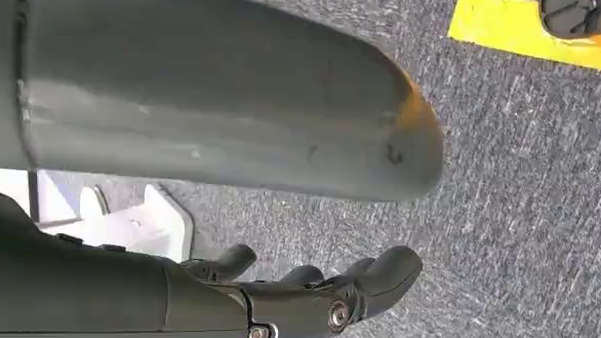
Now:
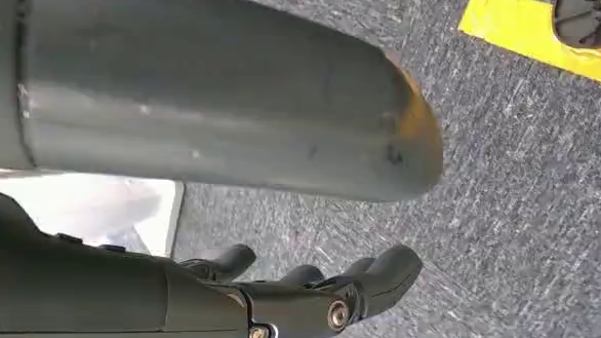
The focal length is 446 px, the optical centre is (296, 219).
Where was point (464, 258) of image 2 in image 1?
[482, 262]
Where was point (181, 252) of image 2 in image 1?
hidden
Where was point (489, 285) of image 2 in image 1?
[512, 286]
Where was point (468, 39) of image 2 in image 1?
[458, 45]
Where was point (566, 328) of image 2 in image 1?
[598, 322]
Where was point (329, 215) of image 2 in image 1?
[340, 234]
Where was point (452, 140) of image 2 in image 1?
[455, 144]
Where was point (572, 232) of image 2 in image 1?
[590, 222]
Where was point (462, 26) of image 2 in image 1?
[451, 33]
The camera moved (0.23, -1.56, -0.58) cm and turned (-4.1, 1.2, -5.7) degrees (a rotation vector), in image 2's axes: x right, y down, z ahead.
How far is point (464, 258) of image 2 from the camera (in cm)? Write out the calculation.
Same point in image 1: (482, 262)
Lens distortion: small
Without the rotation = (482, 262) rotated by (4.1, -1.2, 5.7) degrees = (467, 247)
Parallax in y = 247 - 258 = -11 px
Pixels from centre = 247 - 219 = 28 px
Depth = (focal length * move down - pixels from centre * move ahead) / parallax = (446 * (-1.56) - 28 * (-0.58)) / (-11) = (-695.76 - (-16.24)) / (-11) = -679.52 / (-11) = 61.8 cm
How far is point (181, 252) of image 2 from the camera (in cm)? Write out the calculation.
Same point in image 1: hidden, so can't triangulate
Depth by eye ~ 129.0 cm
